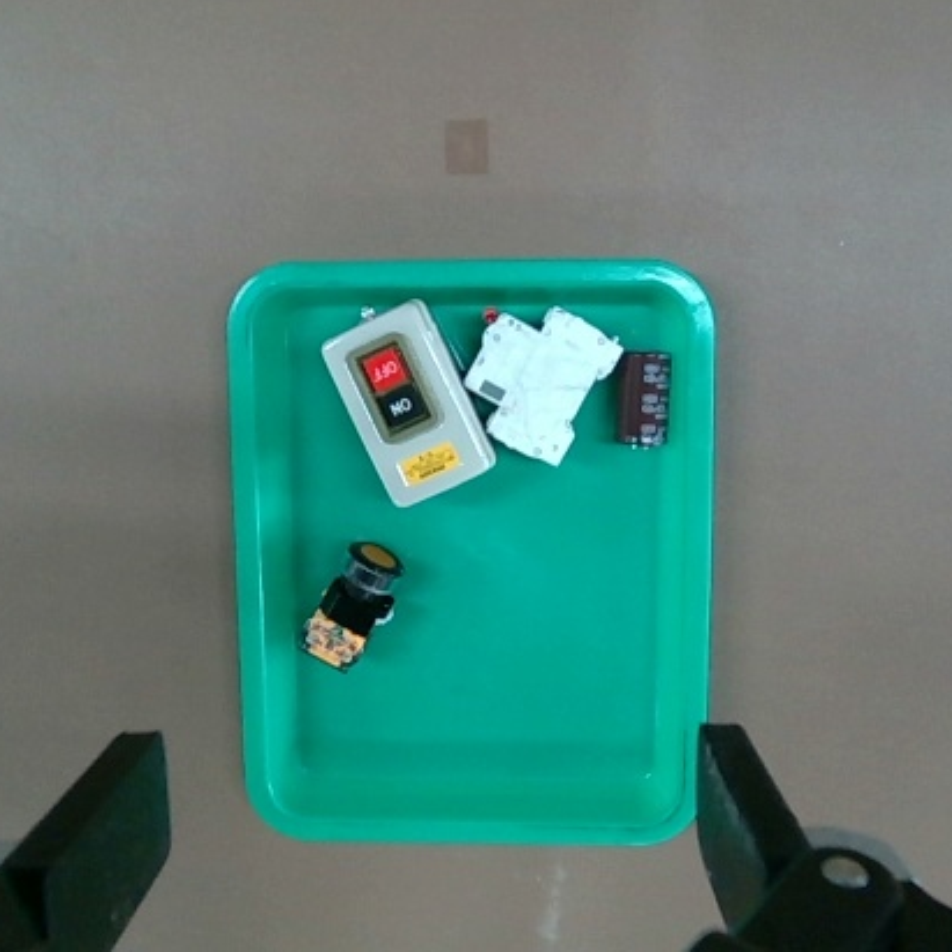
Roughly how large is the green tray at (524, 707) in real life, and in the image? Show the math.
Real span ≈ 33.0 cm
Edges: (472, 262), (472, 841)
Apparent span = 841 − 262 = 579 px
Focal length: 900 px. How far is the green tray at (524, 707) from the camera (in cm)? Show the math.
Distance from the camera = focal length × real span / apparent span = 900 × 33.0 / 579 = 51.3 cm
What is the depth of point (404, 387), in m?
0.460
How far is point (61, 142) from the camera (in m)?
0.506
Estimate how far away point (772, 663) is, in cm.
52.5
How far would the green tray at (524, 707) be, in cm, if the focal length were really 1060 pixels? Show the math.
Distance from the camera = focal length × real span / apparent span = 1060 × 33.0 / 579 = 60.4 cm
